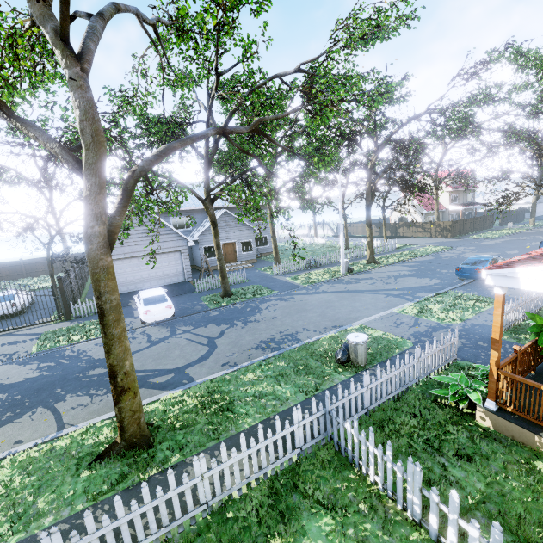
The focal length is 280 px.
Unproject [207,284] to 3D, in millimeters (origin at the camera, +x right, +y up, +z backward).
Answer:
(-4697, -972, -20324)

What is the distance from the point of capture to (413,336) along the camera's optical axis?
1059 centimetres

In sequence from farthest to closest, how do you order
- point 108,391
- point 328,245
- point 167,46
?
point 328,245 → point 167,46 → point 108,391

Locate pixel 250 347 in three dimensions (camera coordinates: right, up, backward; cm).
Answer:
(-84, -307, -1115)

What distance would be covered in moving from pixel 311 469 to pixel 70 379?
30.2 feet

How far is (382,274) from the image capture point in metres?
20.9

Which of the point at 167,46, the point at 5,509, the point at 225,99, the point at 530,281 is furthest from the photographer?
the point at 225,99

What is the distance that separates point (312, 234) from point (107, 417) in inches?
2205

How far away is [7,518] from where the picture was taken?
5130 mm

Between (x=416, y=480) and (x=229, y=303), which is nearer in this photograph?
(x=416, y=480)

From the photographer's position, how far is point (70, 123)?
22.7 ft

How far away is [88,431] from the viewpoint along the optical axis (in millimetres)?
7301

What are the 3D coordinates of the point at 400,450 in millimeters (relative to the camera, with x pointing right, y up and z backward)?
(2639, -3664, -5638)

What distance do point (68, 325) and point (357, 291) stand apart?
665 inches

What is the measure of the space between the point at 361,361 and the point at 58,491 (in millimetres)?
8025

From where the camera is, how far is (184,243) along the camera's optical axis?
2089 cm

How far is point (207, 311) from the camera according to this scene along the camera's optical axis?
637 inches

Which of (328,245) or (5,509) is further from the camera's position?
(328,245)

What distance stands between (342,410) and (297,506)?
1.76 meters

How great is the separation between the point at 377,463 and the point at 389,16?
55.4ft

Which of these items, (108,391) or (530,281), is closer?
(530,281)

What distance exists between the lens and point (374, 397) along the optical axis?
6773mm

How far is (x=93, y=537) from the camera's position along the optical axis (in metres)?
3.92
